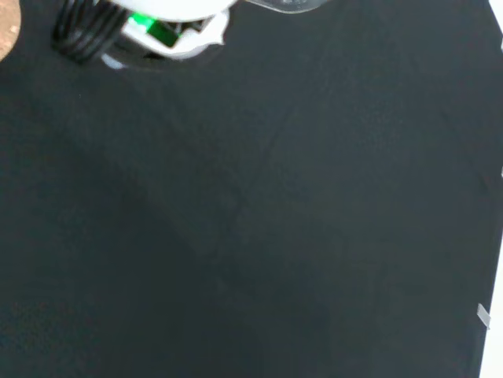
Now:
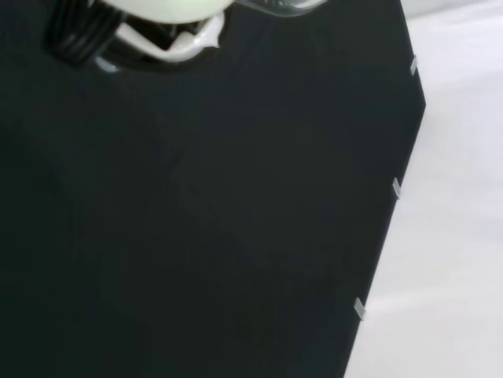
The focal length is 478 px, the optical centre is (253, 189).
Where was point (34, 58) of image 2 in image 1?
[103, 94]
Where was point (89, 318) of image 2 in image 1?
[186, 349]
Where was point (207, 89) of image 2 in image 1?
[277, 102]
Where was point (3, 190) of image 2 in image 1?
[88, 226]
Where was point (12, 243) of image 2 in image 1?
[102, 278]
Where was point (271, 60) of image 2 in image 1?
[342, 63]
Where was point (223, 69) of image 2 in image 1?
[292, 79]
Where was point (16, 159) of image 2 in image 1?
[97, 194]
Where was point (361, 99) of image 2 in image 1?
[449, 91]
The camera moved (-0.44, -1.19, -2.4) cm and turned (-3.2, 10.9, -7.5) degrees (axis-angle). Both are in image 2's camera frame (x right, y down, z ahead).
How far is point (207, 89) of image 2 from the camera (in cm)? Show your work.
Same point in image 1: (277, 102)
Lens distortion: small
Corrected for the turn = (277, 102) rotated by (3.2, -10.9, 7.5) degrees = (199, 71)
Disparity in y = 71 - 89 = -18 px
Pixels from centre = 71 - 189 = -118 px
Depth = (focal length * move down - pixels from centre * move ahead) / disparity = (478 * (-1.19) - (-118) * (-2.4)) / (-18) = (-568.82 - 283.2) / (-18) = -852.02 / (-18) = 47.3 cm
